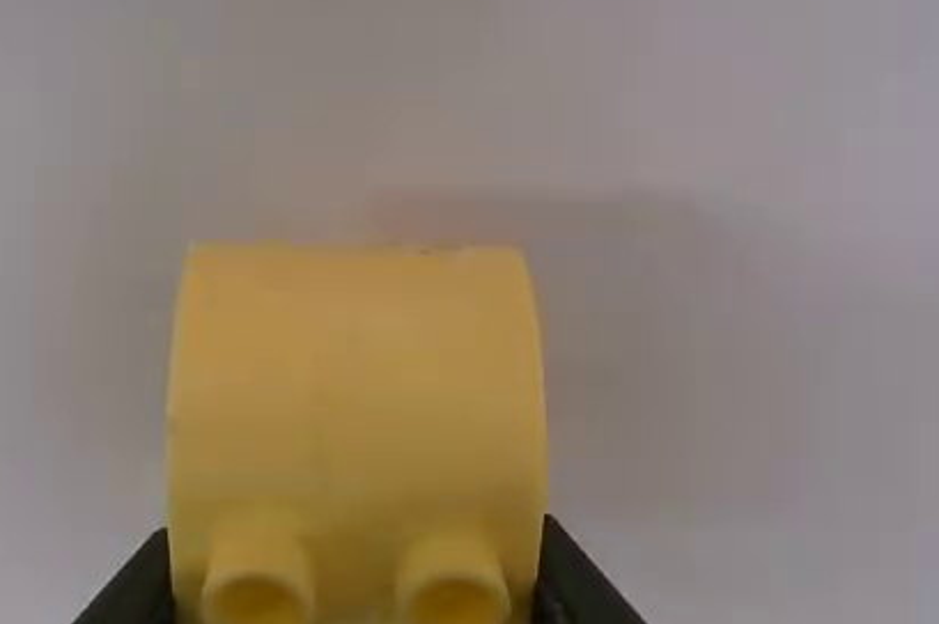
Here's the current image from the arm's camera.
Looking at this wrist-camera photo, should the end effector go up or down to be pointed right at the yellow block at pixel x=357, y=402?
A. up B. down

A

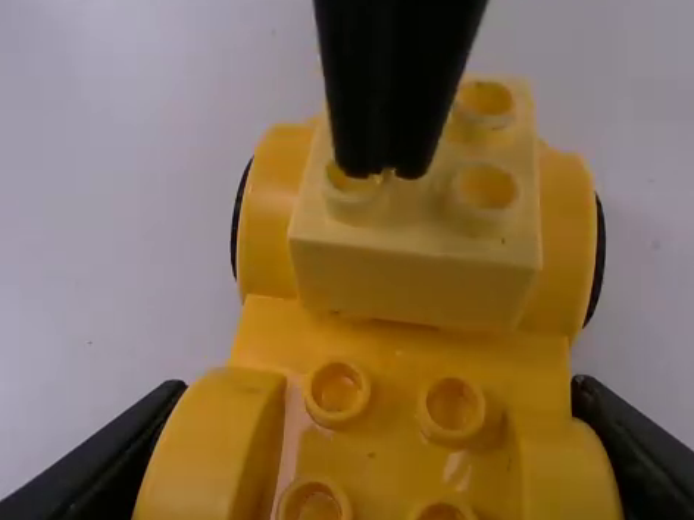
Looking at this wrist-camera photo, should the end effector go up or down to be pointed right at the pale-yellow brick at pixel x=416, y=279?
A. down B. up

B

